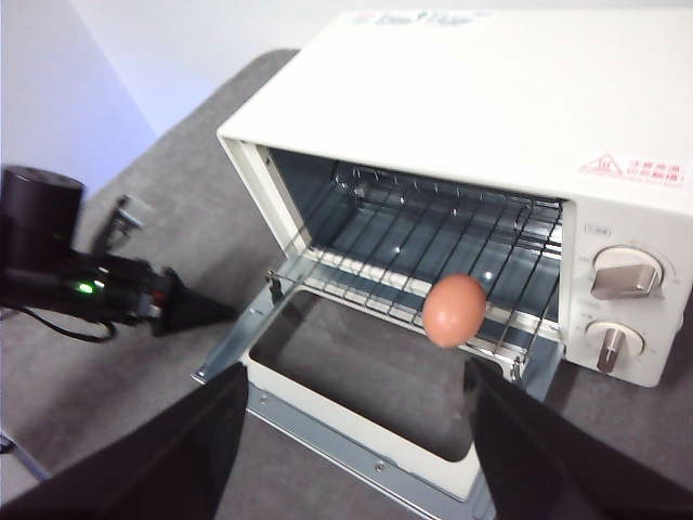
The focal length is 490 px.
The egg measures 0.05 m across.
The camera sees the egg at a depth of 0.37 m.
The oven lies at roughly 0.33 m from the camera.
